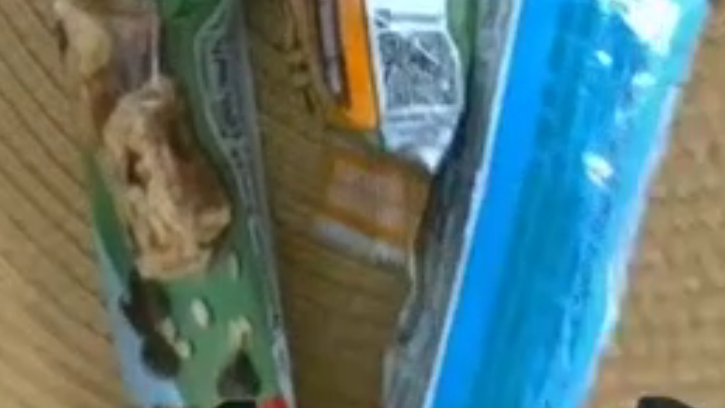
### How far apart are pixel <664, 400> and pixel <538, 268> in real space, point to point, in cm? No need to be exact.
about 3 cm

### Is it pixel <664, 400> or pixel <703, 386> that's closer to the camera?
pixel <664, 400>

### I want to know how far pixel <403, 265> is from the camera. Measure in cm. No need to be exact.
about 14 cm

